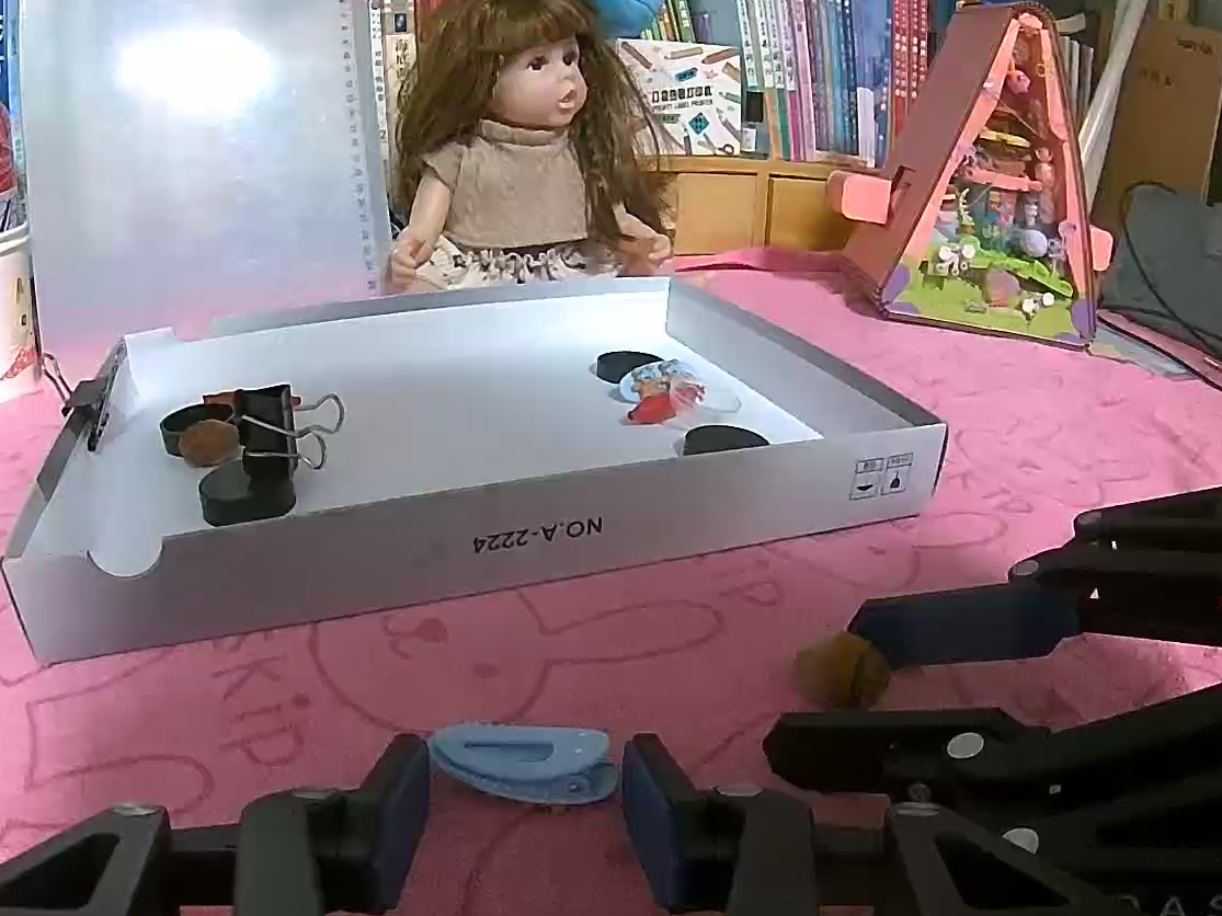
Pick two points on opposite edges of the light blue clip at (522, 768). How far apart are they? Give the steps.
Real size: about 1.6 cm
Endpoints: (521, 802), (524, 725)
Size in pixels = sqrt((524 - 521)^2 + (802 - 725)^2) = 77 px
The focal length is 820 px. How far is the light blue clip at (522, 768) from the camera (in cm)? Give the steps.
Distance from the camera = focal length * real size / size in pixels = 820 * 1.6 / 77 = 17.0 cm
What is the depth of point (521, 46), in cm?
41.5
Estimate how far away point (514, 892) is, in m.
0.149
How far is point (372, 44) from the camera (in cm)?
47.9
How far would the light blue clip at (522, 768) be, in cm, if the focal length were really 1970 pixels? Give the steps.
Distance from the camera = focal length * real size / size in pixels = 1970 * 1.6 / 77 = 40.9 cm
